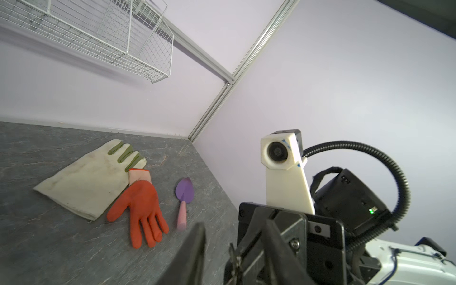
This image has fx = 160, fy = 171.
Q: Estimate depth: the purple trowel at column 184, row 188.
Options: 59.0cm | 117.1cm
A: 59.0cm
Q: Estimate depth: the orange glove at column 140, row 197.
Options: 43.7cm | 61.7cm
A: 43.7cm
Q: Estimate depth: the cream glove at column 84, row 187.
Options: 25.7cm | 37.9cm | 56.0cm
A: 37.9cm
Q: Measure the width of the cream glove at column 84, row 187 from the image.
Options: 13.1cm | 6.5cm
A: 13.1cm
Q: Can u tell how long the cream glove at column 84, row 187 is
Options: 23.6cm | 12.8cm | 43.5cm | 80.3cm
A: 23.6cm
